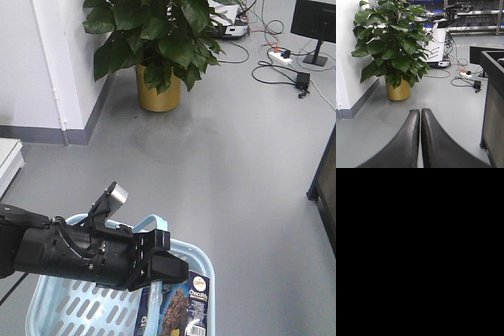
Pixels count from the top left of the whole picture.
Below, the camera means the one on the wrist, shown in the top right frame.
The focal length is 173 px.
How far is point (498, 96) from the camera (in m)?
0.985
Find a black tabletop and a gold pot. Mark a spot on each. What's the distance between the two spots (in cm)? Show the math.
Black tabletop: pixel (503, 70), depth ~ 84.6 cm
Gold pot: pixel (398, 90), depth ~ 201.4 cm
Offset in the image plane ~ 66.8 cm
Depth offset = 201.4 - 84.6 = 116.8 cm
Distance = sqrt(offset in the image plane**2 + depth offset**2) = sqrt(66.8**2 + 116.8**2) = 134.6 cm
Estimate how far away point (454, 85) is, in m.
2.492
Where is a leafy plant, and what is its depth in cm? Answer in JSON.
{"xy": [395, 46], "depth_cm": 183.1}
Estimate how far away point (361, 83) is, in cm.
198.1
